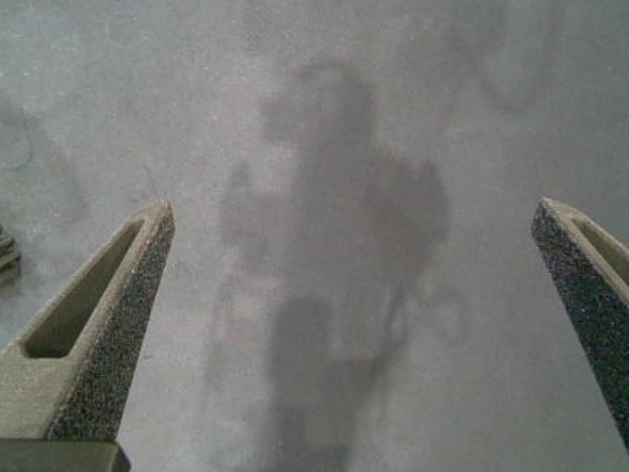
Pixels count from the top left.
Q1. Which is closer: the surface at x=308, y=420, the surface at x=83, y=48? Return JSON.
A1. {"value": "surface at x=83, y=48"}

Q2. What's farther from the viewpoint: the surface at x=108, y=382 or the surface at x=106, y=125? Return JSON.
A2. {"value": "surface at x=106, y=125"}

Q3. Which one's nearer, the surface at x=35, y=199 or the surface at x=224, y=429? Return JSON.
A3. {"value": "surface at x=35, y=199"}

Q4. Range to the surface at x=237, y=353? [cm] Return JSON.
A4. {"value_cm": 30.1}

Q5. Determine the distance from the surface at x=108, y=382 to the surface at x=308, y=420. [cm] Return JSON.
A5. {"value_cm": 25.2}

